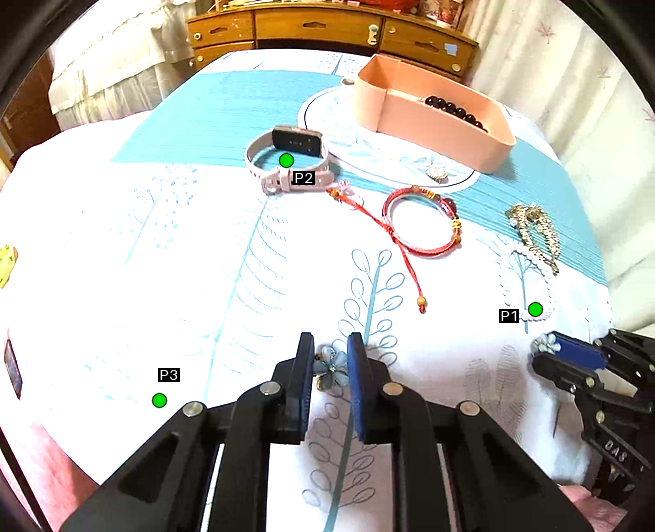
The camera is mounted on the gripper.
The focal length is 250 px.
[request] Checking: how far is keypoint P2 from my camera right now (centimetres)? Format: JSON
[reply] {"answer_cm": 19.3}
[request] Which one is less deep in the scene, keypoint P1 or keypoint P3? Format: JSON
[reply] {"answer": "keypoint P3"}
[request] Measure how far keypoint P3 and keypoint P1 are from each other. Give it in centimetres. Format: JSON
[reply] {"answer_cm": 28.4}
